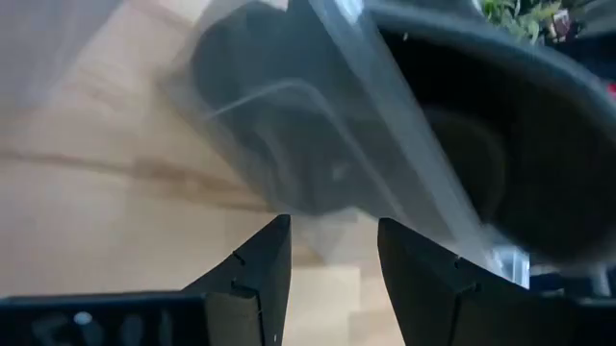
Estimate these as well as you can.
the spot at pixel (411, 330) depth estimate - 0.082m.
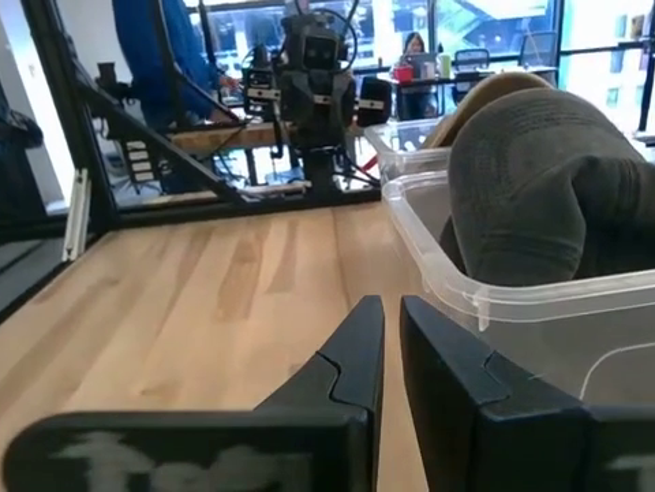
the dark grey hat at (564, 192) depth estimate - 0.227m.
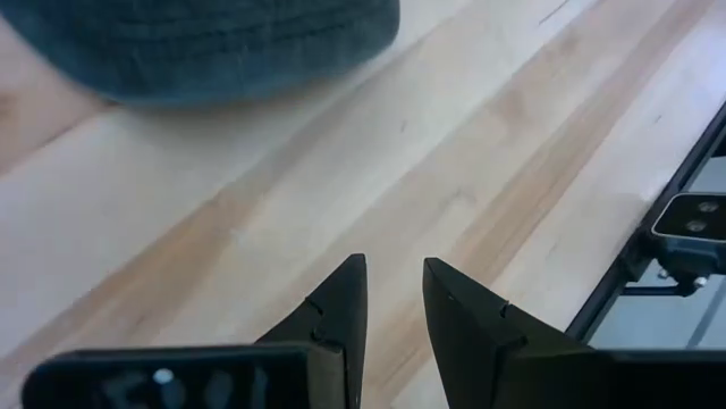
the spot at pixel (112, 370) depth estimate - 0.036m.
